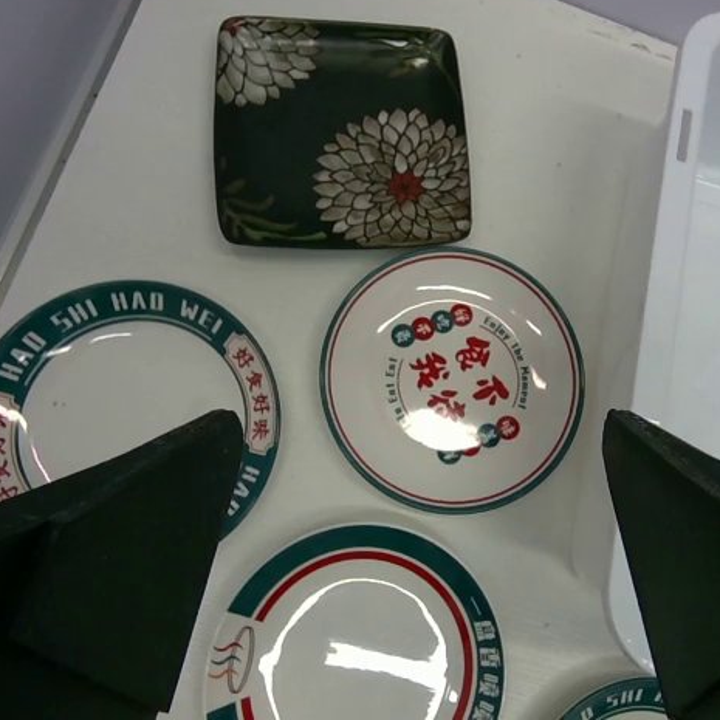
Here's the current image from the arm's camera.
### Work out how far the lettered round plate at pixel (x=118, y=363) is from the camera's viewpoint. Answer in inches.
Its depth is about 16.4 in.

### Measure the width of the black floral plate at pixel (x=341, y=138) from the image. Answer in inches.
Roughly 7.7 in.

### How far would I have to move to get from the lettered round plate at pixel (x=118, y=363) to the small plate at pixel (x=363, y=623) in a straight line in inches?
Around 9.7 in, point to point.

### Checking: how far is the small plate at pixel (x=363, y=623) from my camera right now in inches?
It's roughly 16.3 in from the lens.

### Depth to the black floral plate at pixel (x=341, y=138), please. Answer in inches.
19.0 in.

